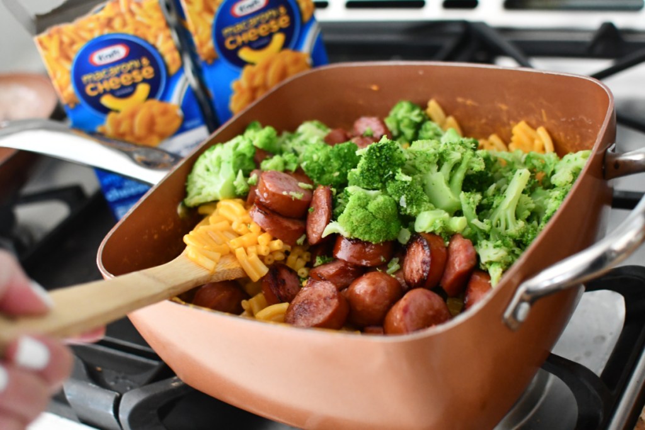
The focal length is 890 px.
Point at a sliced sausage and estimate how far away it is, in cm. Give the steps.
Position in the image: (416, 312)
Opposite edges: (383, 324), (445, 302)
Apparent size = sqrt((445 - 383)^2 + (324 - 302)^2) = 66 px
True size ≈ 3.1 cm
Depth = focal length * true size / apparent size = 890 * 3.1 / 66 = 41.8 cm
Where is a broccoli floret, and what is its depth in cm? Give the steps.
Position in the image: (450, 169)
Opposite edges: (439, 208), (458, 135)
Apparent size = sqrt((458 - 439)^2 + (208 - 135)^2) = 75 px
True size ≈ 4.2 cm
Depth = focal length * true size / apparent size = 890 * 4.2 / 75 = 49.8 cm
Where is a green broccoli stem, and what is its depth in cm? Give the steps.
Position in the image: (509, 204)
Opposite edges: (498, 233), (524, 169)
Apparent size = sqrt((524 - 498)^2 + (233 - 169)^2) = 69 px
True size ≈ 3.7 cm
Depth = focal length * true size / apparent size = 890 * 3.7 / 69 = 47.7 cm
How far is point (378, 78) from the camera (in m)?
0.600
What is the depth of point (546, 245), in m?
0.407
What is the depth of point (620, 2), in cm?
67.7
